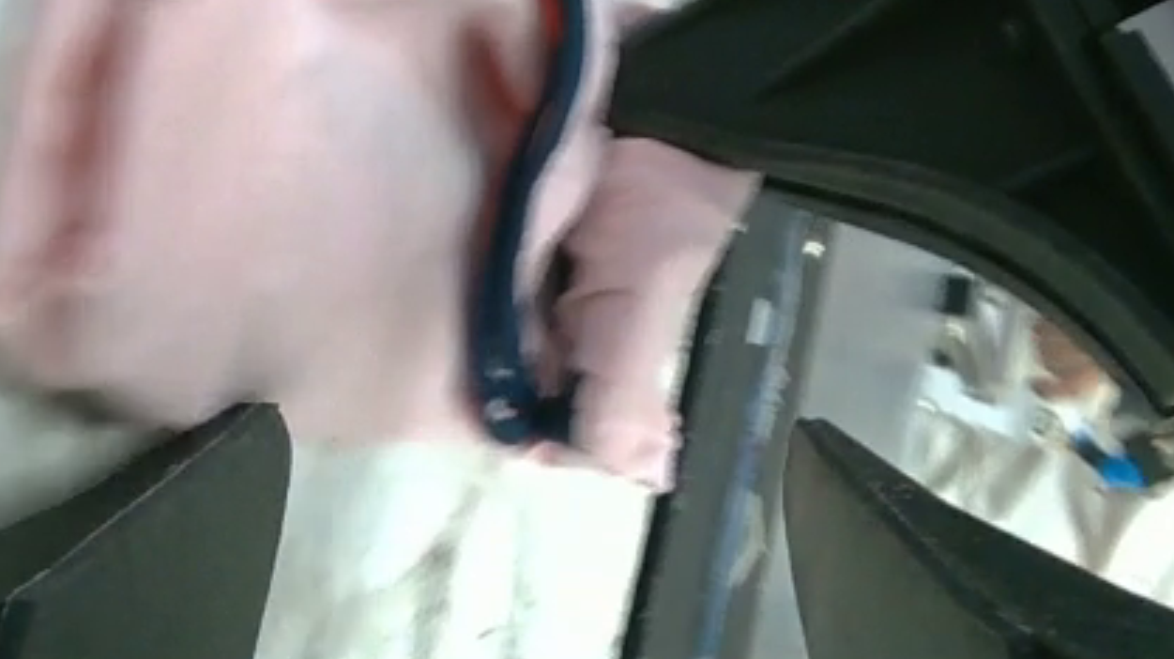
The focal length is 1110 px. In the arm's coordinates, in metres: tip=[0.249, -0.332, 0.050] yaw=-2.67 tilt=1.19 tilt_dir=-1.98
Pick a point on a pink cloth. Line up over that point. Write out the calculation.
Pink cloth: pixel (280, 159)
Spot straight below the gripper: (328, 411)
Offset right in the picture ≈ -0.015 m
Offset up in the picture ≈ 0.039 m
Picture right, in the arm's axes = (cos(yaw), sin(yaw)) = (cos(-2.67), sin(-2.67)) = (-0.891, -0.454)
Picture up, in the arm's axes = (-sin(yaw), cos(yaw)) = (0.454, -0.891)
Move = offset right × picture right + offset up × picture up = -0.015 × (-0.891, -0.454) + 0.039 × (0.454, -0.891) = (0.031, -0.028) m
Target = tip + move = (0.249, -0.332) + (0.031, -0.028) = (0.280, -0.360) m
Length of the move = √(0.031² + (-0.028)²) = 0.042 m
Lined up before the move (within 0.02 m)? 0.042 ≥ 0.02, so no
